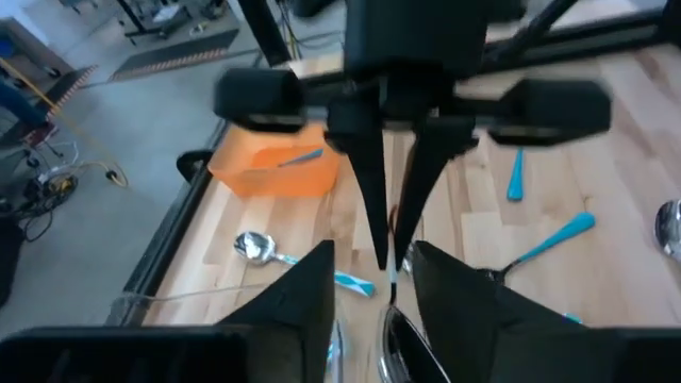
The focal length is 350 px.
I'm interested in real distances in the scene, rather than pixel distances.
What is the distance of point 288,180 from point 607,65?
0.50 m

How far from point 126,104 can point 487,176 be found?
341.5 centimetres

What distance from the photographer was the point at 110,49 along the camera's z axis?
4038 millimetres

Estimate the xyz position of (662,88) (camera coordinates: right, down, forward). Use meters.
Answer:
(0.423, -0.140, 0.453)

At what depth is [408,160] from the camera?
18.1 cm

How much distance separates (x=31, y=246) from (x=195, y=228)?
2346mm

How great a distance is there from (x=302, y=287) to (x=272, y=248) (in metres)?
0.40

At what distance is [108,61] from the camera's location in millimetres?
3837

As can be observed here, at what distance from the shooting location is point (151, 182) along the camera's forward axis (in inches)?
86.07

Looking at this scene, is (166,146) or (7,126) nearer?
(166,146)

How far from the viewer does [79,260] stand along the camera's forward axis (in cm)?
191.5

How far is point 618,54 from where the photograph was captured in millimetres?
517

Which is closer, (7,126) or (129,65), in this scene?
(7,126)

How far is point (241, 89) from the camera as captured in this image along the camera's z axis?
0.17 meters

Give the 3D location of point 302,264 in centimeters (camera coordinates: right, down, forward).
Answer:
(-1.0, 1.7, 8.5)

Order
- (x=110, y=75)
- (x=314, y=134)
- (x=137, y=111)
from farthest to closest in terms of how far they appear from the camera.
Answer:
(x=110, y=75), (x=137, y=111), (x=314, y=134)

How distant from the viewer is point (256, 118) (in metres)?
0.17
